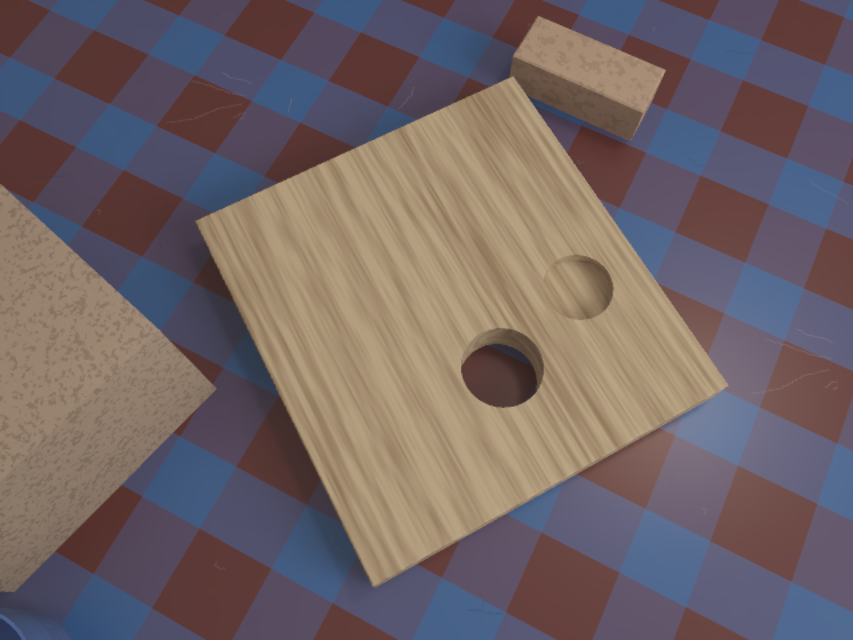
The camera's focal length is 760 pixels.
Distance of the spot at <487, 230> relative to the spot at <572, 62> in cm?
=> ~9 centimetres.
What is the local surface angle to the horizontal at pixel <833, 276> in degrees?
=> ~0°.
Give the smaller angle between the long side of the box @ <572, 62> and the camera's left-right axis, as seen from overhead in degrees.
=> ~29°.
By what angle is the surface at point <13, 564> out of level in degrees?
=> ~90°.
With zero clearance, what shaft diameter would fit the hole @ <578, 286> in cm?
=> ~3 centimetres.
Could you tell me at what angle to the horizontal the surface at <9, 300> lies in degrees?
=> ~0°.
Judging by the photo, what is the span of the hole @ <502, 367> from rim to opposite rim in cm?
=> ~3 centimetres.
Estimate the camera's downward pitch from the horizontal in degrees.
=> ~70°.
